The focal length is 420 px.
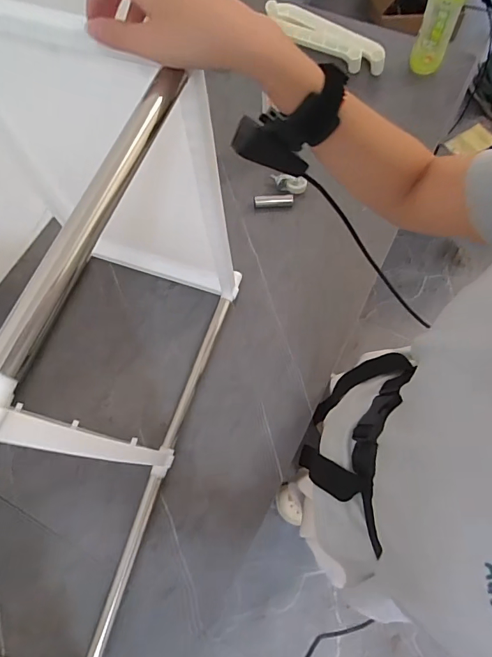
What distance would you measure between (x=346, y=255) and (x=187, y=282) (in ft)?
0.941

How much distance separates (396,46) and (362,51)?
0.255 feet

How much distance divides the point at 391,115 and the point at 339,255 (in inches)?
14.80

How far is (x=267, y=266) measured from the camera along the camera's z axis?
0.756 meters

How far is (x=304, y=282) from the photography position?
74.3 centimetres

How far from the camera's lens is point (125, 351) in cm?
70.3

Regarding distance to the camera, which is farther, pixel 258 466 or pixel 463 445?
pixel 258 466

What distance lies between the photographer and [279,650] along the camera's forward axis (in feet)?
3.720

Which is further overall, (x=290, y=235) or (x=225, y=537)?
(x=290, y=235)

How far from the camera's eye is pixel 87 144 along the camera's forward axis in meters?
0.557

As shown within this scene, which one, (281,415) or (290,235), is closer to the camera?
(281,415)

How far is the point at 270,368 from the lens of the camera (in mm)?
685

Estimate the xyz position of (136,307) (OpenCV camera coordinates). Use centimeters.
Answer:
(-18.8, -3.7, 72.7)

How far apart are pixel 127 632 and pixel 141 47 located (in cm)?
66.3

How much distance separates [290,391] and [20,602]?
0.471m

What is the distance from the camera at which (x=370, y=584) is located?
1.376ft

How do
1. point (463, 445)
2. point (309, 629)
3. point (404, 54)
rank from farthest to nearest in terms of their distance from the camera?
point (309, 629)
point (404, 54)
point (463, 445)

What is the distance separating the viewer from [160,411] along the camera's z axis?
0.671 m

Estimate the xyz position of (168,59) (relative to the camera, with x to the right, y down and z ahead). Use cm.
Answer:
(-5.6, -19.2, 29.9)

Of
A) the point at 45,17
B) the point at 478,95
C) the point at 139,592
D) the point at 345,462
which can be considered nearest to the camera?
the point at 45,17

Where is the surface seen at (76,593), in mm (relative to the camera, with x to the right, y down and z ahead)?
(-232, 360, 590)

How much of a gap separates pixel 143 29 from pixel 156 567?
62.0cm

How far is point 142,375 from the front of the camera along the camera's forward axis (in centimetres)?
69.5
